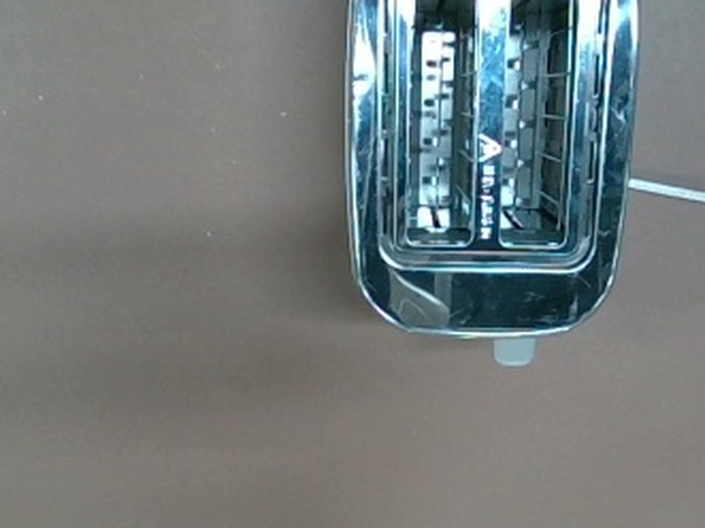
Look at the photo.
The camera is separated from pixel (x=290, y=365) by 668 millimetres.
Pixel (x=433, y=286) is at a depth of 461 millimetres.
As the crow flies, pixel (x=435, y=269) to pixel (x=290, y=365) is 243 millimetres.
The direct distance between pixel (x=433, y=286) and pixel (x=243, y=128) works out to 243 millimetres.
